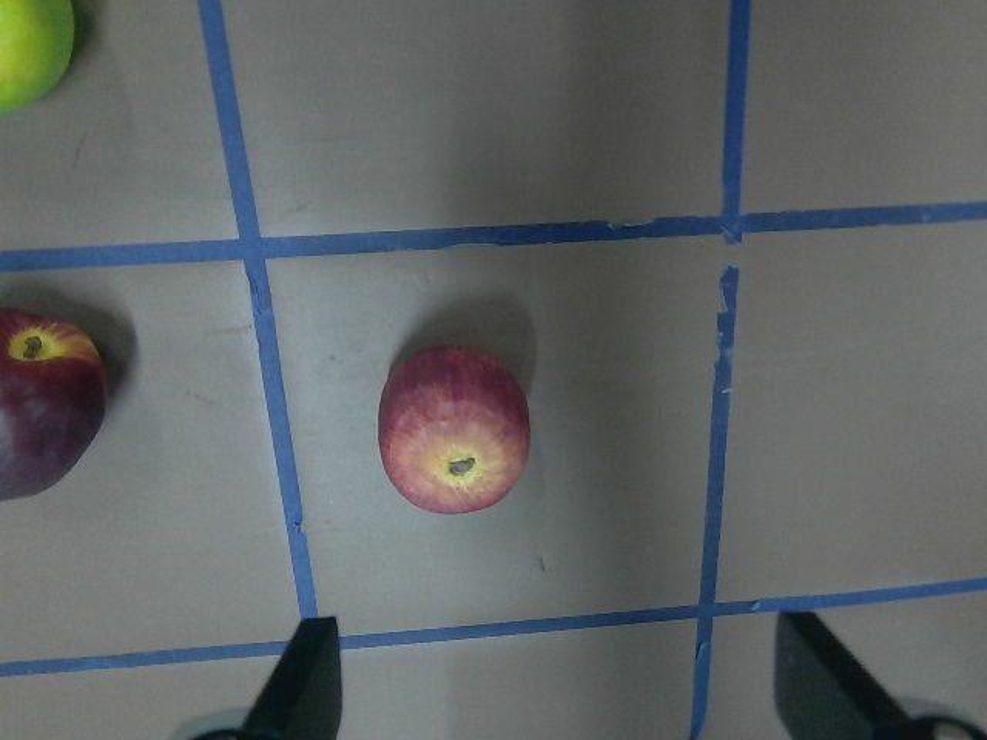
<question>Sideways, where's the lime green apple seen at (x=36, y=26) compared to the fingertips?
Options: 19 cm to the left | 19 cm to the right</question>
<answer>19 cm to the left</answer>
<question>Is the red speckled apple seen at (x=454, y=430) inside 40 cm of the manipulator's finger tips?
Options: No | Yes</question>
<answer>Yes</answer>
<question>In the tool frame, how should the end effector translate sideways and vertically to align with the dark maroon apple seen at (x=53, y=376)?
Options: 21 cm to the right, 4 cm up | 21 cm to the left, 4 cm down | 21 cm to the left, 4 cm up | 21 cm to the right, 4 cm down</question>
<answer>21 cm to the left, 4 cm up</answer>
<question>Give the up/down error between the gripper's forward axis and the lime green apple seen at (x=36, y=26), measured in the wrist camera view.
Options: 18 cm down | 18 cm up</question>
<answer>18 cm up</answer>
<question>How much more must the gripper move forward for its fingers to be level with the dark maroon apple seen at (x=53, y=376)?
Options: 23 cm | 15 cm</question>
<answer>15 cm</answer>
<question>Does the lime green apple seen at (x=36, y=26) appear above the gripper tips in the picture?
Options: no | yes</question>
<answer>yes</answer>
